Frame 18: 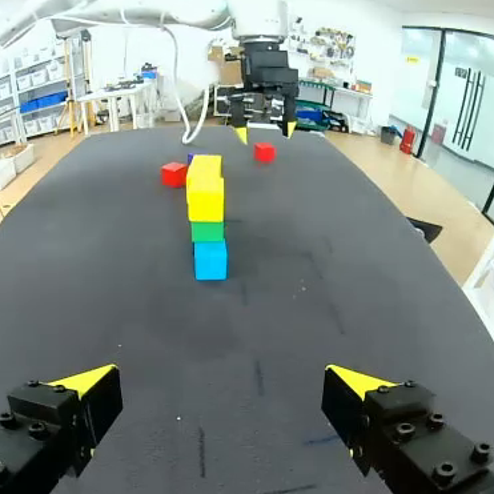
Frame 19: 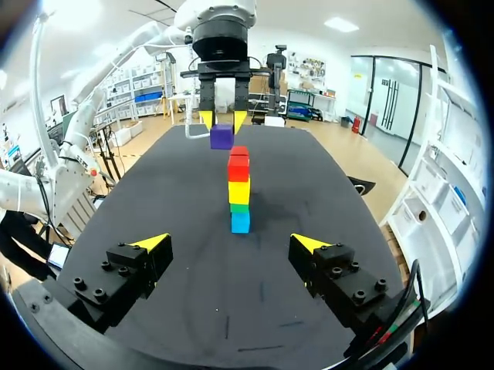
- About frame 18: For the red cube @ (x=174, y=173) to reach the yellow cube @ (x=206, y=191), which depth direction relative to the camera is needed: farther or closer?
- Closer.
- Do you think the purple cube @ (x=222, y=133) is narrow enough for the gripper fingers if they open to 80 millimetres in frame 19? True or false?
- True.
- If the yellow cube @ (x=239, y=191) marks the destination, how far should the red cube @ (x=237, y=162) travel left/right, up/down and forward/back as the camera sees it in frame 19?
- 3 millimetres to the right, then 42 millimetres down, then 5 millimetres forward.
